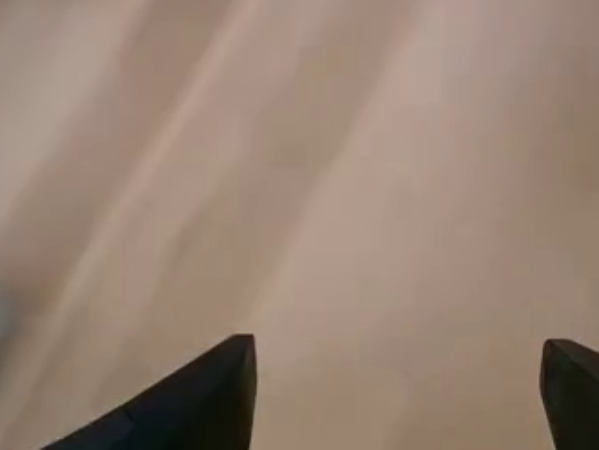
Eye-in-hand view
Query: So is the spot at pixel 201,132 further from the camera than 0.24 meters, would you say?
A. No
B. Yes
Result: B
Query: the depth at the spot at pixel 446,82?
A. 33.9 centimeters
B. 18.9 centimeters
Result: A
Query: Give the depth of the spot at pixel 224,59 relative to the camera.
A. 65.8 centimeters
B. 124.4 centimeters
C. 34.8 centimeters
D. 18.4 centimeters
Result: C
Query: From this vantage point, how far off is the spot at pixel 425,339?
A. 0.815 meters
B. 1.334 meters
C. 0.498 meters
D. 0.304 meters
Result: D
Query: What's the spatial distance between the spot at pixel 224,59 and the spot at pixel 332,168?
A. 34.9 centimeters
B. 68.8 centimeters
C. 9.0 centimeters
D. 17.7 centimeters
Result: C
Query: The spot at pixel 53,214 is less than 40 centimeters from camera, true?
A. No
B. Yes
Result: B
